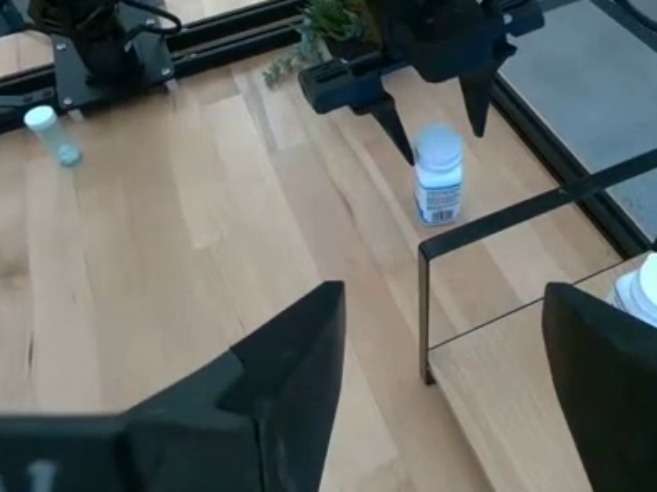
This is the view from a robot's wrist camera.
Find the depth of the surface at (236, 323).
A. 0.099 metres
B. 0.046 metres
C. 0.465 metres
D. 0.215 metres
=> C.
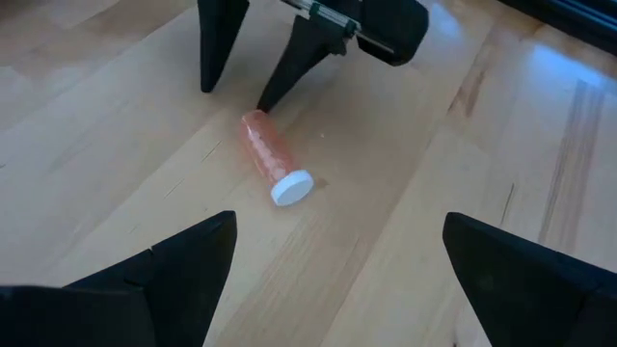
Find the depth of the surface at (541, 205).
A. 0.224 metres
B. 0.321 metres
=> A.
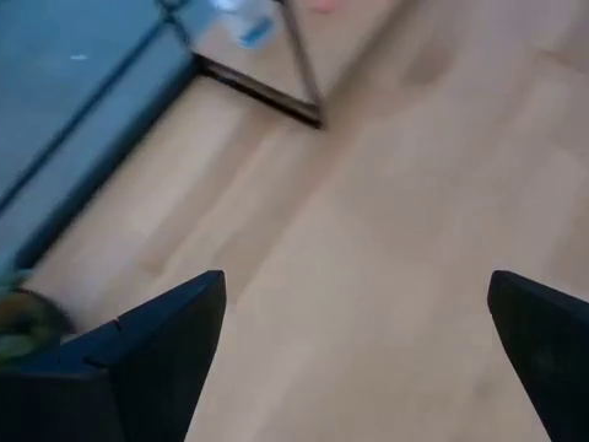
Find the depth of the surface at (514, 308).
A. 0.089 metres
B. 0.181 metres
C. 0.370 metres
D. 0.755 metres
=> A.
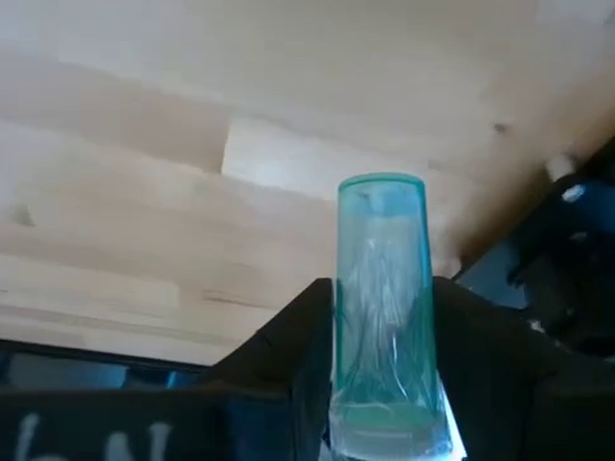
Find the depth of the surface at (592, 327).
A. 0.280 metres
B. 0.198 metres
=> B.
